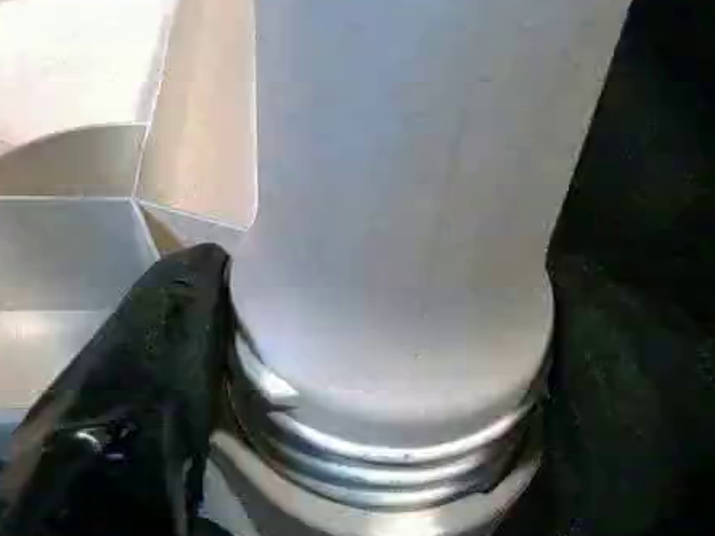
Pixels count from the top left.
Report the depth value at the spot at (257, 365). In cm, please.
That's 8.6 cm.
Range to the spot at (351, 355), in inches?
Approximately 3.2 in.
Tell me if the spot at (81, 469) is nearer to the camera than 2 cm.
no
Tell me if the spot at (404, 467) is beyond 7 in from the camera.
no
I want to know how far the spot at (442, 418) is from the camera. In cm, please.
Close to 8.3 cm.
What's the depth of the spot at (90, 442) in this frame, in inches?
2.5 in.
